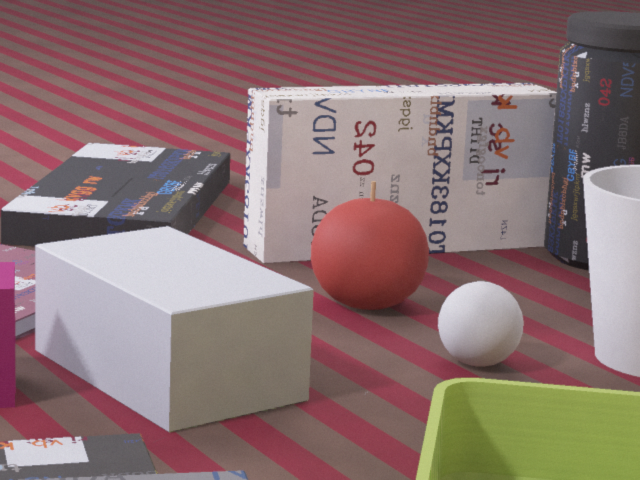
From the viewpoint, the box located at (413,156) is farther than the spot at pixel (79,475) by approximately 37 cm.
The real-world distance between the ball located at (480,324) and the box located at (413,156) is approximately 21 cm.
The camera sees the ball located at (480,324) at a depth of 73 cm.
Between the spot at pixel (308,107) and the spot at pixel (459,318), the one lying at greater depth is the spot at pixel (308,107).
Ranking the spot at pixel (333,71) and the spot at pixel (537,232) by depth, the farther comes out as the spot at pixel (333,71).
